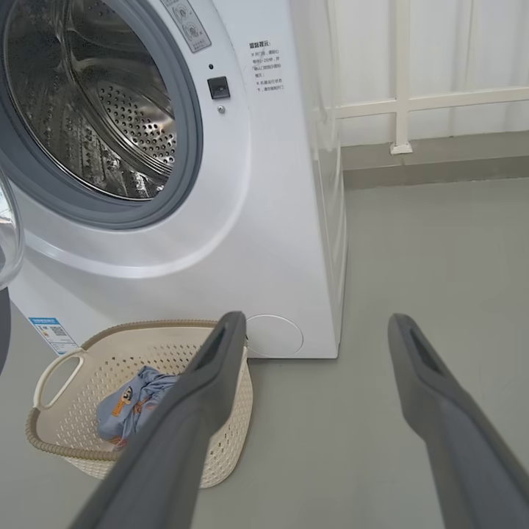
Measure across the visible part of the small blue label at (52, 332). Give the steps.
Actual span ~ 8.3 cm
Opposite edges: (41, 317), (68, 351)
Span in pixels = sqrt((68 - 41)**2 + (351 - 317)**2) = 43 px
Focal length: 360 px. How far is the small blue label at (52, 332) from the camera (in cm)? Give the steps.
Distance from the camera = focal length * actual span / span in pixels = 360 * 8.3 / 43 = 69.5 cm
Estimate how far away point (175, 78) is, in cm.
38.3
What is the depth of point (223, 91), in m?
0.386
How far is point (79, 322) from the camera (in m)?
0.632
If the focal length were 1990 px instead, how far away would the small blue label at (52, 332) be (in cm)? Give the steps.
Distance from the camera = focal length * actual span / span in pixels = 1990 * 8.3 / 43 = 384.1 cm
